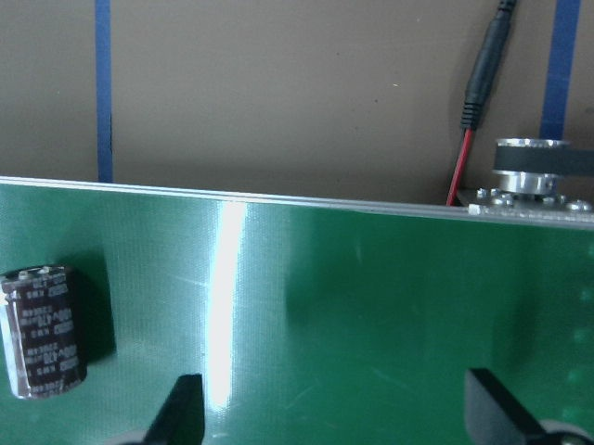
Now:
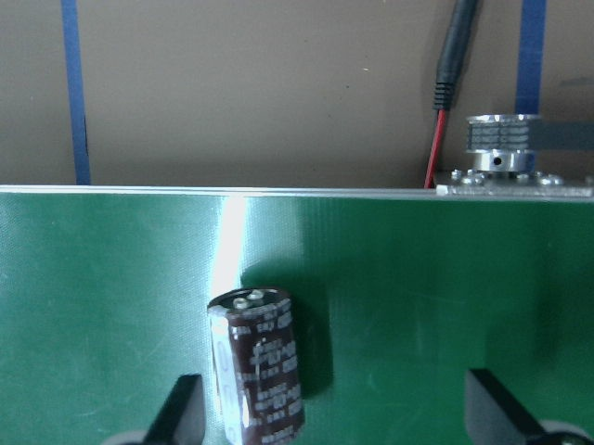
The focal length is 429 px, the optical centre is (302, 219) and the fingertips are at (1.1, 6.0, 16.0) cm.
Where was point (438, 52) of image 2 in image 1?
[468, 73]
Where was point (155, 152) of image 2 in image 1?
[180, 153]
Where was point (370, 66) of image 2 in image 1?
[400, 82]
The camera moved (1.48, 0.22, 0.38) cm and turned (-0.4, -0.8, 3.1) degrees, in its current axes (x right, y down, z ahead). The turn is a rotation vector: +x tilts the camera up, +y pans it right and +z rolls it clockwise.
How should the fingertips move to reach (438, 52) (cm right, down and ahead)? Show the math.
Match in image 1: (468, 73)
Lens distortion: small
Without the rotation = (468, 73) rotated by (0.4, 0.8, -3.1) degrees = (467, 60)
Parallax in x = 467 - 438 = 29 px
Pixels from centre = 467 - 302 = 165 px
Depth = (focal length * move right - pixels from centre * move ahead) / parallax = (429 * 1.48 - 165 * 0.38) / 29 = (634.92 - 62.7) / 29 = 572.22 / 29 = 19.7 cm
Right of the camera = (x - centre x) * depth / focal length = (438 - 302) * 19.7 / 429 = 6.2 cm
Down from the camera = (y - centre y) * depth / focal length = (52 - 219) * 19.7 / 429 = -7.7 cm
From the fingertips = (right, down, depth) - fingertips = (6.2, -7.7, 19.7) - (1.1, 6.0, 16.0) = (5.1, -13.7, 3.7) cm
If I closed now, would that point be between the fingertips? no
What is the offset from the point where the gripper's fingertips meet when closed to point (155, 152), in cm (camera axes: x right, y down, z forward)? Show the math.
Match in image 1: (180, 153)
Lens distortion: small
Without the rotation = (180, 153) rotated by (0.4, 0.8, -3.1) degrees = (183, 157)
Parallax in x = 183 - 155 = 28 px
Pixels from centre = 183 - 302 = -119 px
Depth = (focal length * move right - pixels from centre * move ahead) / parallax = (429 * 1.48 - (-119) * 0.38) / 28 = (634.92 - (-45.22)) / 28 = 680.14 / 28 = 24.3 cm
Right of the camera = (x - centre x) * depth / focal length = (155 - 302) * 24.3 / 429 = -8.3 cm
Down from the camera = (y - centre y) * depth / focal length = (152 - 219) * 24.3 / 429 = -3.8 cm
From the fingertips = (right, down, depth) - fingertips = (-8.3, -3.8, 24.3) - (1.1, 6.0, 16.0) = (-9.4, -9.8, 8.3) cm
If I closed now, would that point be between the fingertips? no
